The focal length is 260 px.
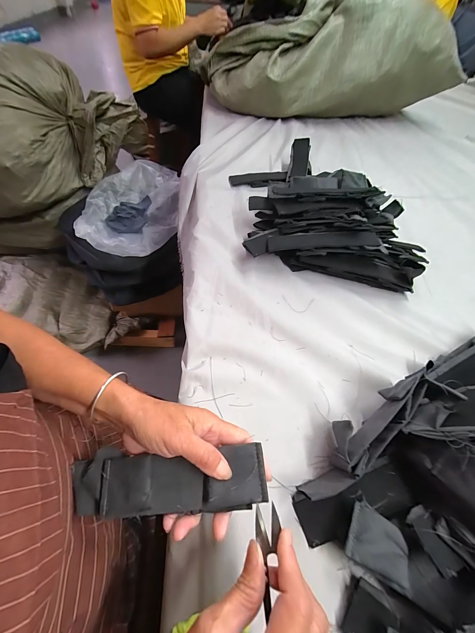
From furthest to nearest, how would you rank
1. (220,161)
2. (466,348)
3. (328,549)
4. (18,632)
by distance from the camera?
1. (220,161)
2. (466,348)
3. (328,549)
4. (18,632)

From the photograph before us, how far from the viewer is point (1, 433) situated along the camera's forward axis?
0.548 feet

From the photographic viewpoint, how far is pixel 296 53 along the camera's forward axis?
2.451 ft

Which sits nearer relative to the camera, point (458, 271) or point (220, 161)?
point (458, 271)

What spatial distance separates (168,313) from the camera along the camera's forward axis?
106.8 cm

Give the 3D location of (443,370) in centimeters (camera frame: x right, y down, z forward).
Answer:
(27.4, 7.0, 36.7)

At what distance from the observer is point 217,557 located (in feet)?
0.868

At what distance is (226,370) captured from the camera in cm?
36.6

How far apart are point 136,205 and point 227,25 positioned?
0.791m

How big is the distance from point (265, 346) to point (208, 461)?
7.53 inches

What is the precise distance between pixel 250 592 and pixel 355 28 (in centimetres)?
116.3

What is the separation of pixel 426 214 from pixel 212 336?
0.583 meters

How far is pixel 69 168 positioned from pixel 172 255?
525mm

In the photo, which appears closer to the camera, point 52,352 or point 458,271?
point 52,352

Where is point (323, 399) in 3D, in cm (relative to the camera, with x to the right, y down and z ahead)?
(11.2, 10.8, 35.6)

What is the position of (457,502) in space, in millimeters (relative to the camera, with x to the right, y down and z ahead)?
(207, 175, 269)

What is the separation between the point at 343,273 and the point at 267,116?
686 millimetres

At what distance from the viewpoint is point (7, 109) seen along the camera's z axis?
69.6 centimetres

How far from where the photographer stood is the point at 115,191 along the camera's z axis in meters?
0.871

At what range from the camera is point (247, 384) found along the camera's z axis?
0.357m

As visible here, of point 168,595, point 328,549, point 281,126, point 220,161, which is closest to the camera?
point 168,595

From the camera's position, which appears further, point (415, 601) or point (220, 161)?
point (220, 161)

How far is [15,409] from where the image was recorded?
0.618 feet
